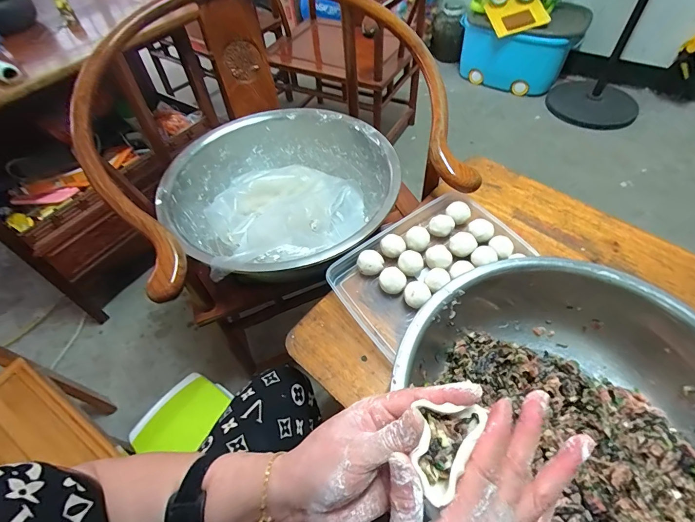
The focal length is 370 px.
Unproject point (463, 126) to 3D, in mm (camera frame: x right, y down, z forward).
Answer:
(522, -605, 1649)

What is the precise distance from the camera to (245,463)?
291mm

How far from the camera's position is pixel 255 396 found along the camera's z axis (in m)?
0.586

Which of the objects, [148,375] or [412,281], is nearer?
[412,281]

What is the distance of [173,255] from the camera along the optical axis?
1.888 ft

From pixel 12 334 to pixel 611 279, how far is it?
1596 millimetres

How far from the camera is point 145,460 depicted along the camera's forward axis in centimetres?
34.1

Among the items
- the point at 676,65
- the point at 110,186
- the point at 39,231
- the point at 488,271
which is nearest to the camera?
the point at 488,271

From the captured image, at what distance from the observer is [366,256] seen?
631 millimetres

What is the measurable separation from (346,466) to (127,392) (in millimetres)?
1050

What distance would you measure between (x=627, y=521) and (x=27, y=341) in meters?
1.507

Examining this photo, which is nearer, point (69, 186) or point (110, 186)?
point (110, 186)

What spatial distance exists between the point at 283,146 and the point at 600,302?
76.6cm

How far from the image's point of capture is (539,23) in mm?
1644

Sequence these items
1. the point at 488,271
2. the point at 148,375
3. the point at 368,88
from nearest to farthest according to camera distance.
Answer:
the point at 488,271
the point at 148,375
the point at 368,88

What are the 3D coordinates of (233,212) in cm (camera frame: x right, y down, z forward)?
(-23.0, -9.7, 74.1)

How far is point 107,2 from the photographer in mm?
1178

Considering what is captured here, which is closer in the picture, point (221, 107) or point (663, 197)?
point (663, 197)

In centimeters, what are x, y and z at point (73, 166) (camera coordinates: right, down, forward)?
(-81.0, -28.0, 108.5)

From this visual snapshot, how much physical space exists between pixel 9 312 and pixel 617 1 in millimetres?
2825

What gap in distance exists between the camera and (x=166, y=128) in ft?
3.900

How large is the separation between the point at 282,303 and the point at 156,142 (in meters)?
0.568

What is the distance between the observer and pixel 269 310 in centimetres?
85.7
